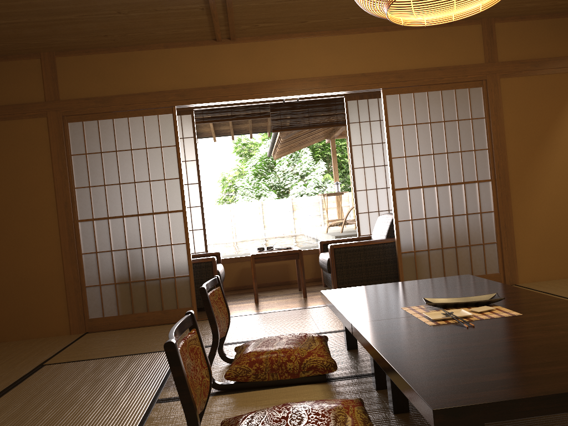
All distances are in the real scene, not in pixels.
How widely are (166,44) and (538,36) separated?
346 cm

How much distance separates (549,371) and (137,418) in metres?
1.75

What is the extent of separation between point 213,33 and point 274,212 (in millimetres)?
8109

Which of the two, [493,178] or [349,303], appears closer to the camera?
[349,303]

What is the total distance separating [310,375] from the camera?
249cm

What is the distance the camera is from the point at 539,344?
1641mm

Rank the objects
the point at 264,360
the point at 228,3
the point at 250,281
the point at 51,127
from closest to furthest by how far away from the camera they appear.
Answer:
the point at 264,360, the point at 228,3, the point at 51,127, the point at 250,281

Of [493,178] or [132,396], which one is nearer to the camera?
[132,396]

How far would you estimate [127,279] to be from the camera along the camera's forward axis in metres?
7.32

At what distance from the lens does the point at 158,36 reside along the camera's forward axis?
4.22m

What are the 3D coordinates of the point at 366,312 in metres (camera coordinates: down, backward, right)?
(0.44, -2.42, 0.40)

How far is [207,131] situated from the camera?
7648 millimetres

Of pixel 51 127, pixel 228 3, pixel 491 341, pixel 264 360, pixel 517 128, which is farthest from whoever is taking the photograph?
pixel 517 128

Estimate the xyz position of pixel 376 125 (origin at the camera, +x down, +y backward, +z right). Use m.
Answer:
(-2.20, -11.06, 2.08)

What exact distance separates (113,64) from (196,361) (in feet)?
11.3

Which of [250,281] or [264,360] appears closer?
[264,360]

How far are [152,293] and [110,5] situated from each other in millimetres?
4602

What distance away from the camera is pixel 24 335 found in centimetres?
434

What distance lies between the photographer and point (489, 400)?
124cm

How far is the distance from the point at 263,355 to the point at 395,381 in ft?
3.71

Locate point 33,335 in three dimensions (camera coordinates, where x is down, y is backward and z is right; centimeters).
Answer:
(100, -435, -222)

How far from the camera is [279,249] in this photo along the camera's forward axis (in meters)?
5.22

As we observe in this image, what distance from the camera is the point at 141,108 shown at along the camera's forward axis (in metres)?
4.39
